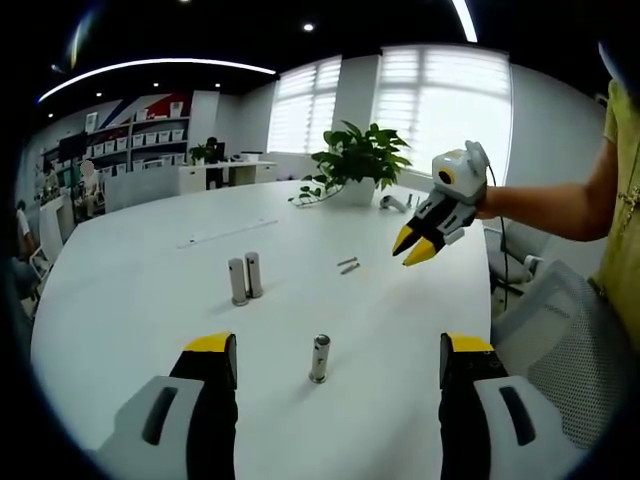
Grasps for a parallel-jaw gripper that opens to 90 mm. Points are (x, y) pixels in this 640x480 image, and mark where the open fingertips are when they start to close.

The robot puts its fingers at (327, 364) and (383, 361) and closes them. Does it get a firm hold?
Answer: No

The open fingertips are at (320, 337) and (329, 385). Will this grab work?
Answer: Yes

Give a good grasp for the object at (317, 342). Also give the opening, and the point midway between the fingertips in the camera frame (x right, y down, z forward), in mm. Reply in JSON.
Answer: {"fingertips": [[286, 361], [350, 356]], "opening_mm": 60, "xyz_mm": [-14, 105, 168]}

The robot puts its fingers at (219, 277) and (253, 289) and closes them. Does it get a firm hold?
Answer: Yes

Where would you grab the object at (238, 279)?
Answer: [[222, 274], [250, 292]]

